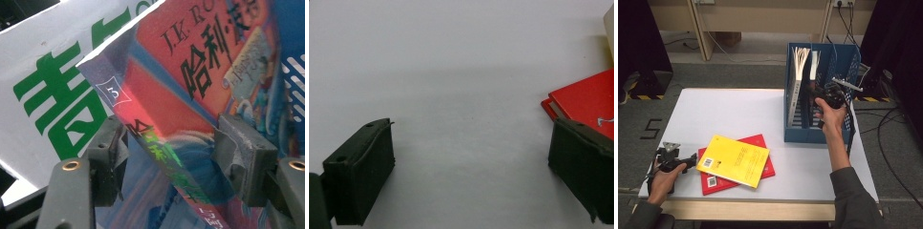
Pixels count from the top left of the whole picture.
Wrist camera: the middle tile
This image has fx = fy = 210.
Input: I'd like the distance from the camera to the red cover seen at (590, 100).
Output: Roughly 10.6 cm from the viewpoint.
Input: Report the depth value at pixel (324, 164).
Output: Approximately 5.7 cm.
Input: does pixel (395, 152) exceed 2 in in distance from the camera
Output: yes
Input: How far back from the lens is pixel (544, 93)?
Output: It's roughly 12.4 cm from the lens.
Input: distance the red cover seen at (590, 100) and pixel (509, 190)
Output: Looks like 6.1 cm.
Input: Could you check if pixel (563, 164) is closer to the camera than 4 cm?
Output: no
